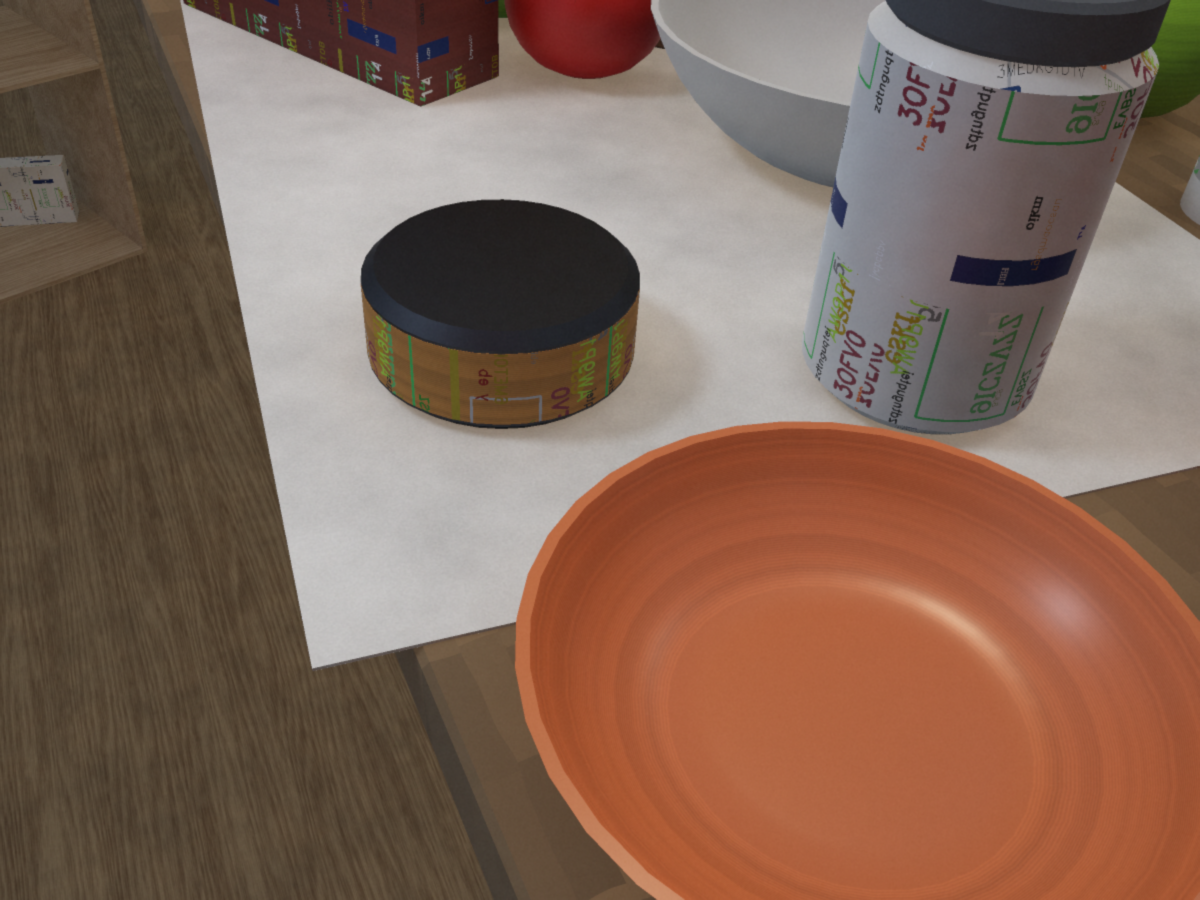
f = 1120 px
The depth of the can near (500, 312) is 317 mm.
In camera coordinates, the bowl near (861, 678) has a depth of 263 mm.
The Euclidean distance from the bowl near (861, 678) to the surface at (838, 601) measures 24 mm.
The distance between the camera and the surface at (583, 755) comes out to 225 mm.
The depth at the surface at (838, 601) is 282 mm.
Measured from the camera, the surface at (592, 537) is 265 mm away.
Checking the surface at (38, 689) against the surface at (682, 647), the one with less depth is the surface at (682, 647).
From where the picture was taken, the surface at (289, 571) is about 1222 mm away.
